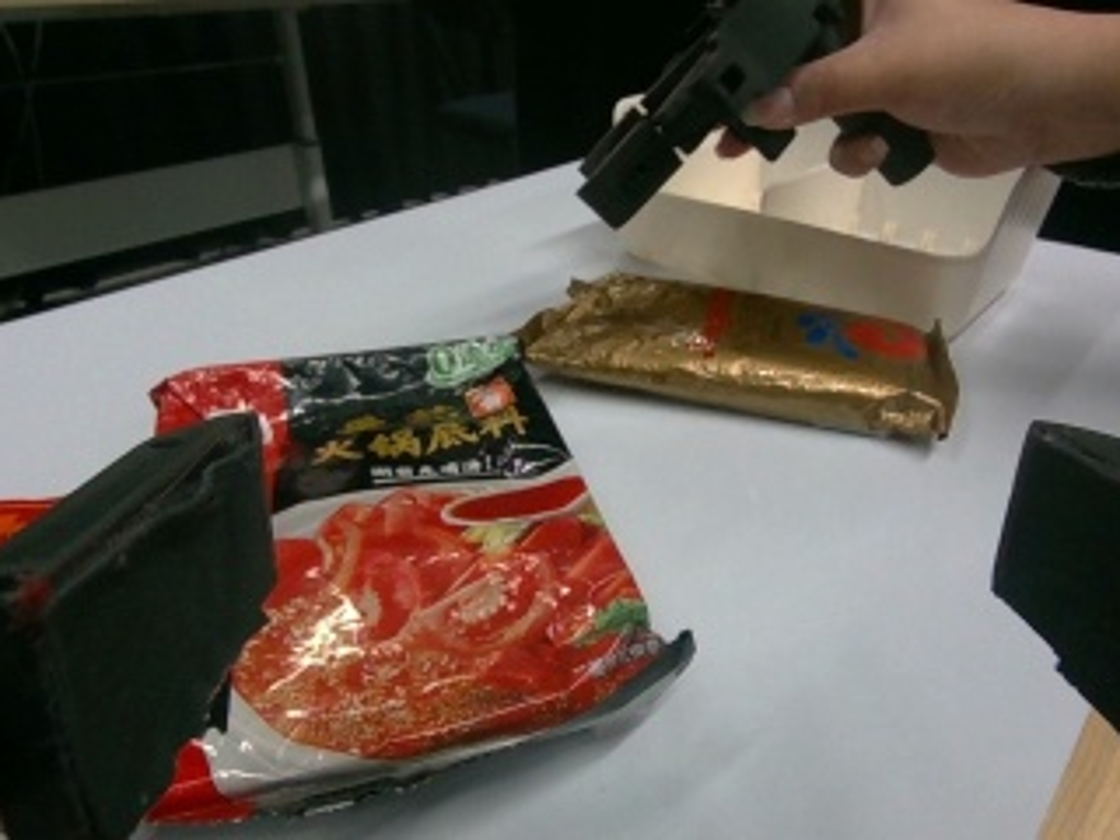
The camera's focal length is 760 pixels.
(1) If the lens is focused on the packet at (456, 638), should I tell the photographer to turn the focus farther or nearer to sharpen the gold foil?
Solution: farther
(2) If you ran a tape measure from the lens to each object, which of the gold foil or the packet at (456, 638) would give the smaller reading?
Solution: the packet
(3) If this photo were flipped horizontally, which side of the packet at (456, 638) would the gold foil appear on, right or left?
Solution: left
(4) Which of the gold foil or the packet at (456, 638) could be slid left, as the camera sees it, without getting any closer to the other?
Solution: the packet
